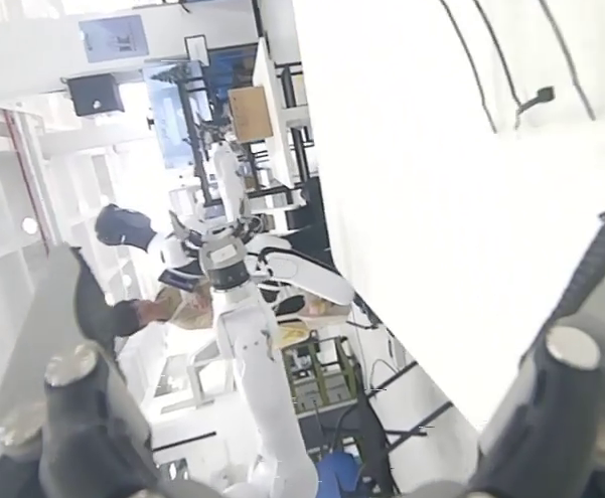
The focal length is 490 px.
1. When you look at this picture and think about how far things are from the camera, which would you say is nearer, the point at x=28, y=89 or the point at x=530, y=208?
the point at x=530, y=208
2. Estimate the distance from the camera to the point at x=328, y=209.
34.5 in
3. For the point at x=198, y=53 and the point at x=501, y=269, whose distance to the camera is larger?
the point at x=198, y=53
4. How much distance separates the camera from the point at x=360, y=0?
17.4 in
5. Depth of the point at x=8, y=300 from the viewer?
216.3 in
